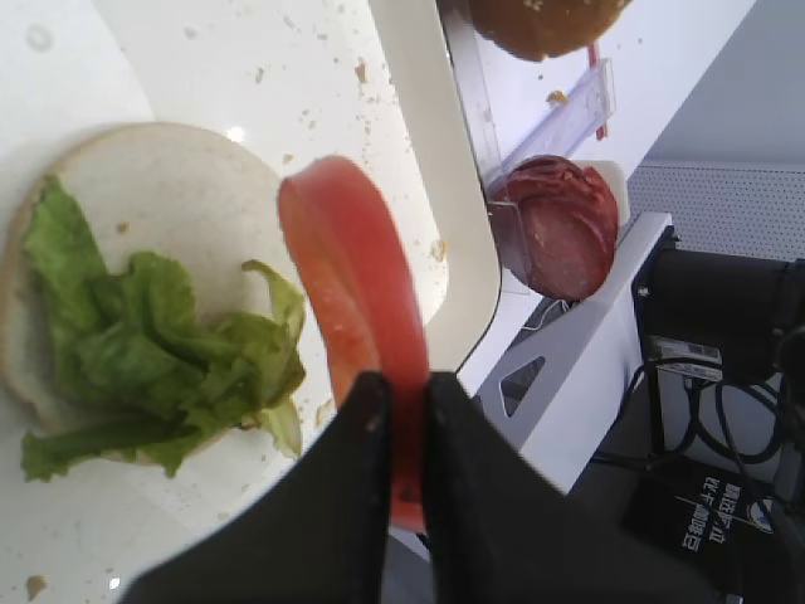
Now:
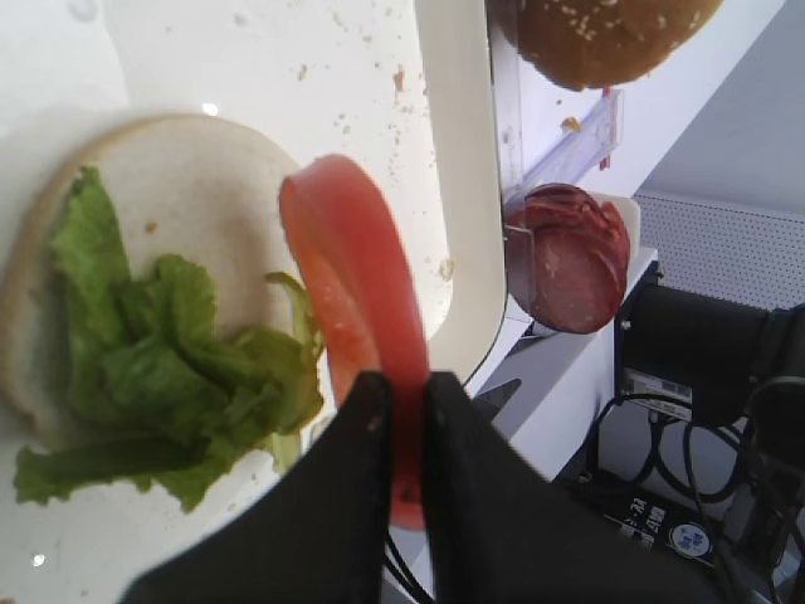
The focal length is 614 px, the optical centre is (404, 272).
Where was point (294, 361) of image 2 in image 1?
[271, 340]
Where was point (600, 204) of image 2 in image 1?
[583, 170]
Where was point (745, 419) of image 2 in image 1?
[779, 375]
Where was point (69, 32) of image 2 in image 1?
[29, 61]
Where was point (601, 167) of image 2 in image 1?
[599, 137]
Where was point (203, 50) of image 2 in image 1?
[157, 65]
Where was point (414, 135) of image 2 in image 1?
[385, 123]
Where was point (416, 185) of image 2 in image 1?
[394, 171]
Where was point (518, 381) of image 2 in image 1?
[542, 359]
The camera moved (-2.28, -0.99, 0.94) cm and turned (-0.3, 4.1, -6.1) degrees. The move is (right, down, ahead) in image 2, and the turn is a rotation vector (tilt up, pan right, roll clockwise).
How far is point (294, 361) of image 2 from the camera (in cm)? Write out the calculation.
Match in image 1: (271, 340)
Lens distortion: small
With the camera's turn undone = (271, 340) rotated by (0.3, -4.1, 6.1) degrees = (218, 321)
Disparity in x = 218 - 294 = -76 px
Pixels from centre = 218 - 404 = -186 px
Depth = (focal length * move right - pixels from centre * move ahead) / disparity = (614 * (-2.28) - (-186) * 0.94) / (-76) = (-1399.92 - (-174.84)) / (-76) = -1225.08 / (-76) = 16.1 cm
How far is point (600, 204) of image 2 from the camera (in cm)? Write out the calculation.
Match in image 1: (583, 170)
Lens distortion: small
With the camera's turn undone = (583, 170) rotated by (0.3, -4.1, 6.1) degrees = (546, 186)
Disparity in x = 546 - 600 = -54 px
Pixels from centre = 546 - 404 = 142 px
Depth = (focal length * move right - pixels from centre * move ahead) / disparity = (614 * (-2.28) - 142 * 0.94) / (-54) = (-1399.92 - 133.48) / (-54) = -1533.4 / (-54) = 28.4 cm
